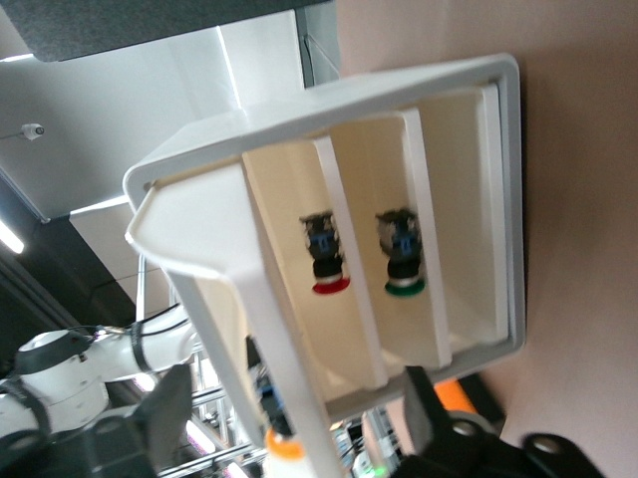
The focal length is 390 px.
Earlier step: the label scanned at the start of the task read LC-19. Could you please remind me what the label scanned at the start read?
LC-19
Can you tell me whether point (x=212, y=165) or point (x=478, y=447) is closer to the camera?
It's point (x=478, y=447).
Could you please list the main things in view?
Divided white bin, push buttons, white robot arm, black gripper fingers, ceiling lights
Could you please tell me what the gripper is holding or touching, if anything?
Nothing that can be clearly seen
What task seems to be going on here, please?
The robot seems to be sorting or picking push-button parts in a divided bin.
